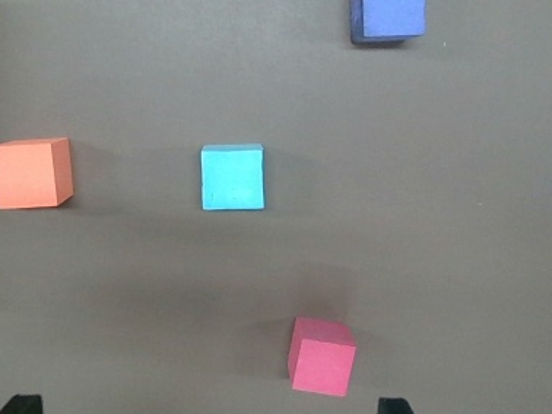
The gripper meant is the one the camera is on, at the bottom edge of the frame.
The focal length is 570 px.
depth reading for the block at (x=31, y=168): 549 millimetres
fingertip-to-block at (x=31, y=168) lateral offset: 201 millimetres left
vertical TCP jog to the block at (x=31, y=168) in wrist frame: 55 millimetres up
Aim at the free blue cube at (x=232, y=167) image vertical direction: Up
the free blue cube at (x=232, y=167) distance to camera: 557 millimetres
